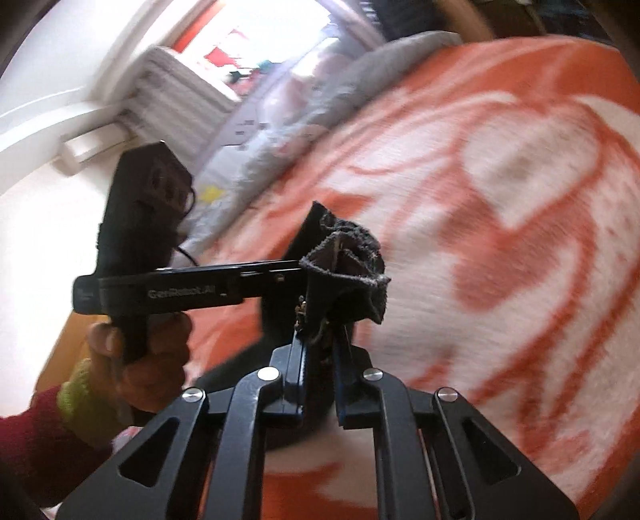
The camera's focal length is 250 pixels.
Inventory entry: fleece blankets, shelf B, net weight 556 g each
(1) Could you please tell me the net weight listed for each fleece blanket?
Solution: The listed net weight is 556 g each.
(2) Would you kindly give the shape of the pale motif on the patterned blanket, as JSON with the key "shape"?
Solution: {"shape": "heart"}
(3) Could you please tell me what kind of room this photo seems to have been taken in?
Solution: A bedroom
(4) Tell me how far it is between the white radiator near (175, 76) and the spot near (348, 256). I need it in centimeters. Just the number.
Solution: 260.5
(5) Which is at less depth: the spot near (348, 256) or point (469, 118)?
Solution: spot near (348, 256)
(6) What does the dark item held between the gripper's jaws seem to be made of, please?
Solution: Dark fabric, perhaps denim
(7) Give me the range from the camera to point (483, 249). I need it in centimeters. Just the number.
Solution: 15.6
